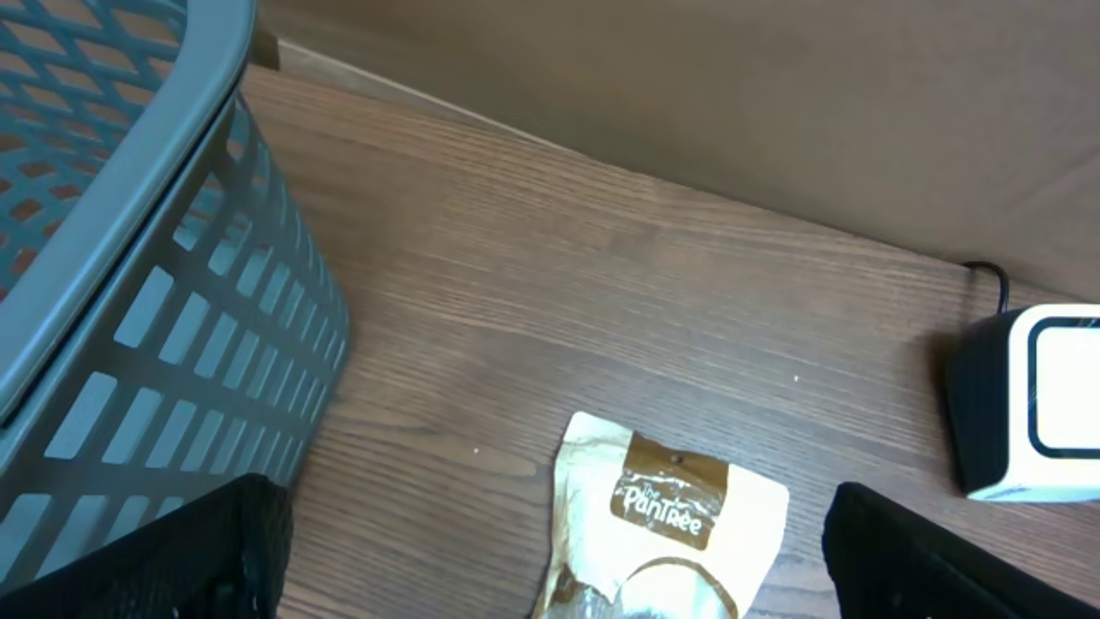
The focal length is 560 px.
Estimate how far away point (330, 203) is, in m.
0.460
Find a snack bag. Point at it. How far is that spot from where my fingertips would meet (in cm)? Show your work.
Where the fingertips would meet: at (546, 508), depth ≈ 9.5 cm
Snack bag: at (671, 518), depth ≈ 35.7 cm
Forward = object depth − fingertip depth = 35.7 − 9.5 = 26.2 cm
Right of the fingertips ≈ 7.7 cm
Down from the fingertips ≈ 9.9 cm
Distance = √(forward² + right² + down²) = √(26.2² + 7.7² + 9.9²) = 29.0 cm
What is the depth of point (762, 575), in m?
0.357
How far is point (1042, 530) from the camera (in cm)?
37.7
